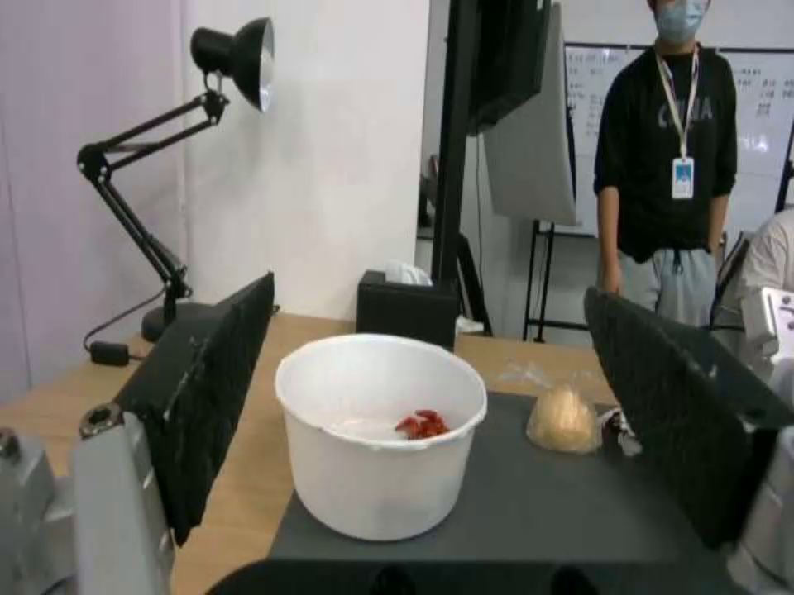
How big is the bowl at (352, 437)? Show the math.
Actual span ≈ 18.4 cm
Endpoints: (288, 437), (472, 437)
Span in pixels = 472 - 288 = 184 px
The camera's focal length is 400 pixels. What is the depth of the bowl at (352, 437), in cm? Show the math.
Distance from the camera = focal length × actual span / span in pixels = 400 × 18.4 / 184 = 40.0 cm
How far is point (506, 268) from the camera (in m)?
2.908
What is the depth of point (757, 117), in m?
2.589
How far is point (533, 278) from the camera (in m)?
2.843
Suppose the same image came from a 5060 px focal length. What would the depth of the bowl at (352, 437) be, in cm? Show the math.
Distance from the camera = focal length × actual span / span in pixels = 5060 × 18.4 / 184 = 506.0 cm
